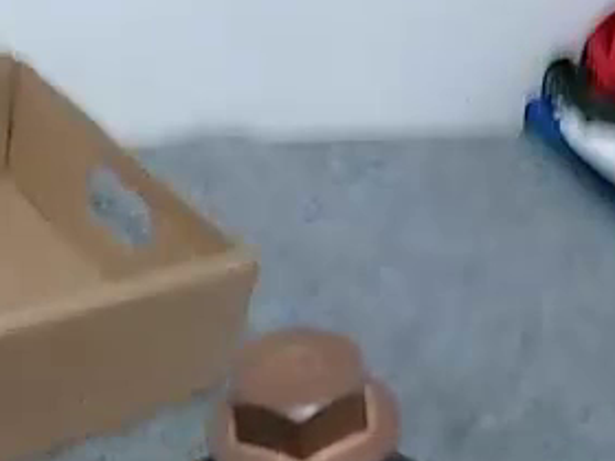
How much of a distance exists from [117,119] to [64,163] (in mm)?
114

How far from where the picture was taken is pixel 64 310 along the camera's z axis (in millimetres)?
323

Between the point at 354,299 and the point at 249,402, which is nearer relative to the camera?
the point at 249,402

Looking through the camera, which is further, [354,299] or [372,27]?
[372,27]

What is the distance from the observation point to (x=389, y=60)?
66.0 cm

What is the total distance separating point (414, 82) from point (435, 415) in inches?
12.28

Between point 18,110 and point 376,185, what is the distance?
0.222m

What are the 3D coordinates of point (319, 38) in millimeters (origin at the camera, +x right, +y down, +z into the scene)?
(8, -118, 620)

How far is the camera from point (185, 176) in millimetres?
561

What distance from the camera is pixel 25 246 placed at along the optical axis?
46.2cm

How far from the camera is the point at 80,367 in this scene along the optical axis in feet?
1.117

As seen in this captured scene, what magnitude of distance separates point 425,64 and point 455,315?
23.3cm

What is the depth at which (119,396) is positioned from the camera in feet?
1.195

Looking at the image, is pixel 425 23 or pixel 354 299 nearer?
pixel 354 299

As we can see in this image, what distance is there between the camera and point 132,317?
1.130 ft

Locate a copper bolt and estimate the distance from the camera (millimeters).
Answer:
(304, 431), 106 millimeters

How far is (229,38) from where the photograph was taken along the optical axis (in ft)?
1.929

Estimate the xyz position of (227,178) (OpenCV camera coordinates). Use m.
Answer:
(-0.045, -0.029, 0.571)
